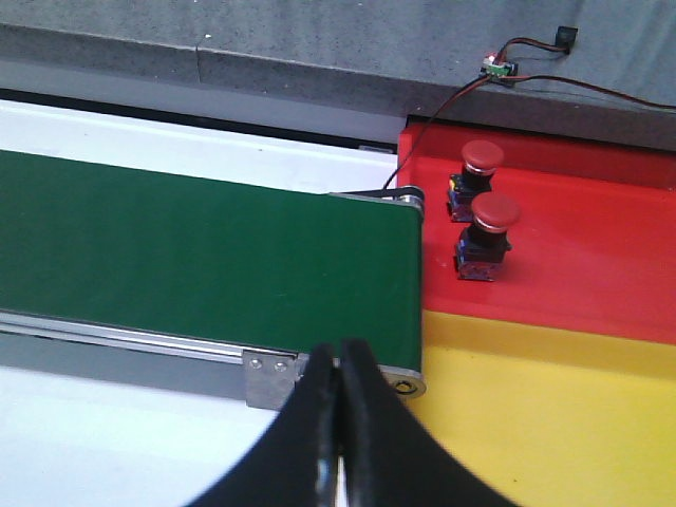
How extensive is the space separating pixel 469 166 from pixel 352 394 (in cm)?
40.5

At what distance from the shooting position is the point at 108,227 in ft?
1.24

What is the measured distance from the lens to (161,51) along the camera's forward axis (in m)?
0.52

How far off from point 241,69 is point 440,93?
20.1 centimetres

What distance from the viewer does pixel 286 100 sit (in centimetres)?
55.5

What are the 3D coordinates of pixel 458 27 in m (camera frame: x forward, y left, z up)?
(0.598, -0.142, 0.244)

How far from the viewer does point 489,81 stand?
1.690 feet

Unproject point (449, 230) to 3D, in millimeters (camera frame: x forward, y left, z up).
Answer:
(503, -111, 10)

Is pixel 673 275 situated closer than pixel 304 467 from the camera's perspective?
No

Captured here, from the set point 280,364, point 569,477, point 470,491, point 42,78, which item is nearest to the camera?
point 470,491

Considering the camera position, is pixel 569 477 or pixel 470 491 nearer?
pixel 470 491

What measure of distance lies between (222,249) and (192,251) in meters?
0.02

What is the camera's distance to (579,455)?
1.172 feet

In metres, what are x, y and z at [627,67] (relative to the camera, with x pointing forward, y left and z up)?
(0.561, -0.314, 0.187)

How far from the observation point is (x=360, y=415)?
8.4 centimetres

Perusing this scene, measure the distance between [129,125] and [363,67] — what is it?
0.27 metres

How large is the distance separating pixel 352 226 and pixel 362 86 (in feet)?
0.63

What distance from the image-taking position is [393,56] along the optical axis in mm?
541

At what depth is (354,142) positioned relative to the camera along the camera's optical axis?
59.2 centimetres

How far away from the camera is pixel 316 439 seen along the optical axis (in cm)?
7.7

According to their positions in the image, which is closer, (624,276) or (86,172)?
(86,172)

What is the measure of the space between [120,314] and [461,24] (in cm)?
49.2

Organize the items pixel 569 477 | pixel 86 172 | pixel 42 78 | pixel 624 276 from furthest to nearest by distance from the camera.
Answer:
pixel 42 78
pixel 624 276
pixel 86 172
pixel 569 477
